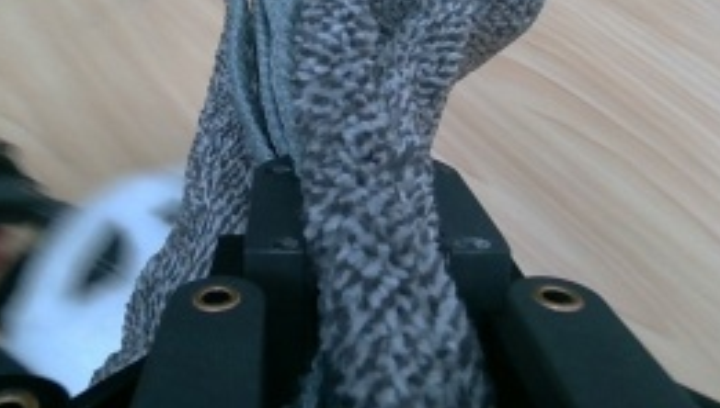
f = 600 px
<question>Between pixel (393, 139) and pixel (51, 224), which is nearer the lens?</question>
<answer>Pixel (393, 139)</answer>
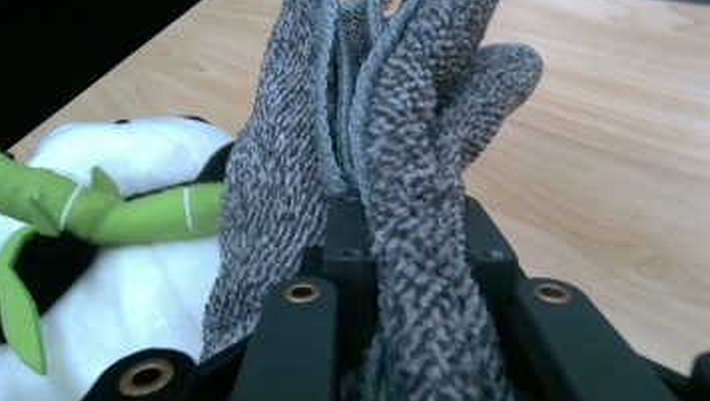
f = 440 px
<question>Between pixel (214, 372) and pixel (284, 242), which is nearer the lens?</question>
<answer>Pixel (214, 372)</answer>
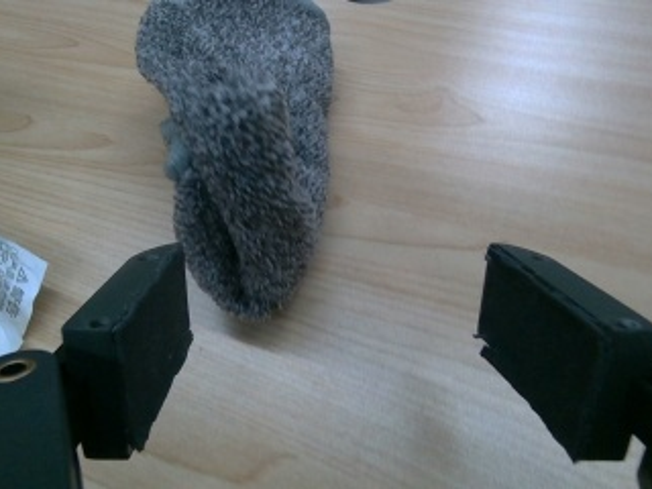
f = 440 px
<question>Between pixel (648, 235) and pixel (555, 280), which is nearer the lens?</question>
<answer>Pixel (555, 280)</answer>
